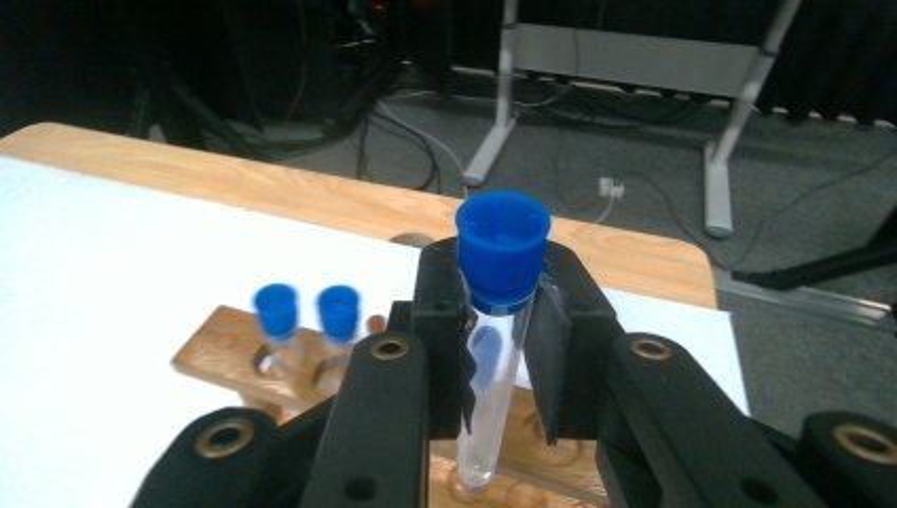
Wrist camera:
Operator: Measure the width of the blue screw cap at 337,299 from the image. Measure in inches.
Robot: 0.5 in
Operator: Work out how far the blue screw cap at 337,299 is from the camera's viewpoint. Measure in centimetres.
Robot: 17.5 cm
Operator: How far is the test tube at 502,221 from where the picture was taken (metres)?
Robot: 0.074 m
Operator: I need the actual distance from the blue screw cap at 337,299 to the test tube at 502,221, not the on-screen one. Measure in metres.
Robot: 0.115 m
